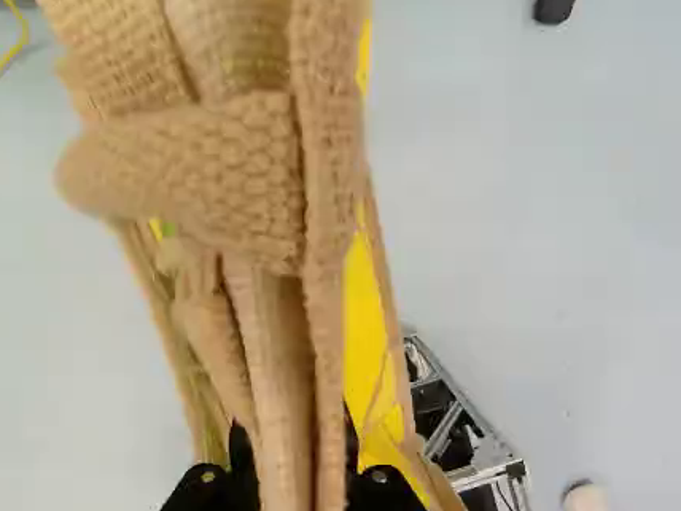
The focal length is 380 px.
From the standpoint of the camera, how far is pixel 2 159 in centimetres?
83.4

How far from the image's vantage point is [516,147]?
0.988 m

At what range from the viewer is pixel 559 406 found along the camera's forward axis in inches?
44.06

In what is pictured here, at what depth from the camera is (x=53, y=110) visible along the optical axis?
2.727 ft

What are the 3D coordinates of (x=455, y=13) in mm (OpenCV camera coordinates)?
(236, -504, 926)

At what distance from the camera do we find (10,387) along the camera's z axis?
925 mm

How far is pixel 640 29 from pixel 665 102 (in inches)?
6.81

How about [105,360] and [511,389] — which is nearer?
[105,360]

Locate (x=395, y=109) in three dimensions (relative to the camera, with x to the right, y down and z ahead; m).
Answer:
(0.117, -0.321, 0.939)

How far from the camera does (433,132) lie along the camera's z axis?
0.959 meters

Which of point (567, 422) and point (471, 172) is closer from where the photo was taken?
point (471, 172)

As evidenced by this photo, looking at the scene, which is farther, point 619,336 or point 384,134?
point 619,336

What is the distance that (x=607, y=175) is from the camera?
3.365 feet

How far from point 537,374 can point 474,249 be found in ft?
1.353

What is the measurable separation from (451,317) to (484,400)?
0.907 feet

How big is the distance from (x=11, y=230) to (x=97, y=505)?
872 millimetres

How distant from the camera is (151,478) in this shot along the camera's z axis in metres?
1.019

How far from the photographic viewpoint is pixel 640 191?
1.043m

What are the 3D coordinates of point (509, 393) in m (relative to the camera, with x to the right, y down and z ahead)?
(0.474, 0.393, 1.095)

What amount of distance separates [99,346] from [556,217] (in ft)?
4.003

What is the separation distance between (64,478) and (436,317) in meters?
1.218
